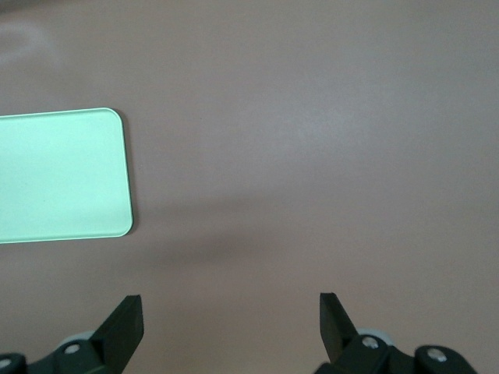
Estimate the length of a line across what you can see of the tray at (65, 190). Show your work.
Real size ≈ 26.6 cm
Edges: (59, 111), (66, 238)
Size in the image = √((66 - 59)² + (238 - 111)²) = 127 px
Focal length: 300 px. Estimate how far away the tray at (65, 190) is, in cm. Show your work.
Depth = focal length · real size / size in the image = 300 · 26.6 / 127 = 62.8 cm
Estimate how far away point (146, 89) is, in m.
0.605
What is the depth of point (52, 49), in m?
0.606
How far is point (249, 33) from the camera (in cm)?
58.5
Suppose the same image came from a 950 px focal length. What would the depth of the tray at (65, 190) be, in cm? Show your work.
Depth = focal length · real size / size in the image = 950 · 26.6 / 127 = 199.0 cm
